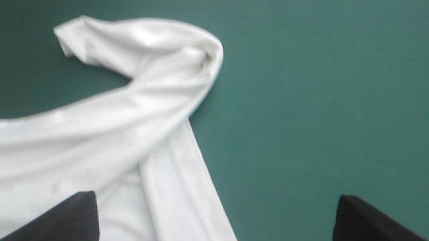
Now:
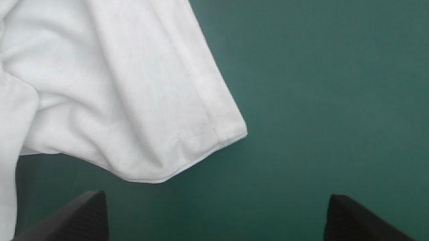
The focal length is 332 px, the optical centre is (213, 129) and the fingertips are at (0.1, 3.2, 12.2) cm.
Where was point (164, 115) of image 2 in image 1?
out of view
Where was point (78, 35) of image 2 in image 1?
[139, 231]
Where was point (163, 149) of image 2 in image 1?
out of view
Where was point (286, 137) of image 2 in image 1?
out of view
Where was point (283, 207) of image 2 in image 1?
out of view
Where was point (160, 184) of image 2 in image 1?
out of view
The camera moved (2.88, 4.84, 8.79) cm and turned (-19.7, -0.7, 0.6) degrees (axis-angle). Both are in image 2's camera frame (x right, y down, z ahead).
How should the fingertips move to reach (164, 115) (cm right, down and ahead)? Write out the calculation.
Same point in image 1: out of view, so can't triangulate
Depth by eye ≈ 23.7 cm
Right of the camera = (x - centre x) · depth / focal length = (164 - 213) · 23.7 / 332 = -3.5 cm
Down from the camera = (y - centre y) · depth / focal length = (115 - 129) · 23.7 / 332 = -1.0 cm
From the fingertips = (right, down, depth) - fingertips = (-3.5, -1.0, 23.7) - (0.1, 3.2, 12.2) = (-3.6, -4.2, 11.5) cm
Is that point where the fingertips would close? no
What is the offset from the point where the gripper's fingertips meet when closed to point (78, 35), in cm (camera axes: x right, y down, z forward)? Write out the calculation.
Same point in image 1: (139, 231)
Lens distortion: small
With the camera's turn undone = (139, 231) rotated by (19.7, 0.7, -0.6) degrees = (147, 114)
Shift in y = 114 - 35 = 79 px
Pixels from centre = 114 - 129 = -15 px
Depth = (focal length · move down - pixels from centre · move ahead) / shift = (332 · 4.84 - (-15) · 8.79) / 79 = (1606.88 - (-131.85)) / 79 = 1738.73 / 79 = 22.0 cm
Right of the camera = (x - centre x) · depth / focal length = (78 - 213) · 22.0 / 332 = -8.9 cm
Down from the camera = (y - centre y) · depth / focal length = (35 - 129) · 22.0 / 332 = -6.2 cm
From the fingertips = (right, down, depth) - fingertips = (-8.9, -6.2, 22.0) - (0.1, 3.2, 12.2) = (-9.0, -9.4, 9.8) cm
Is that point where the fingertips would close? no
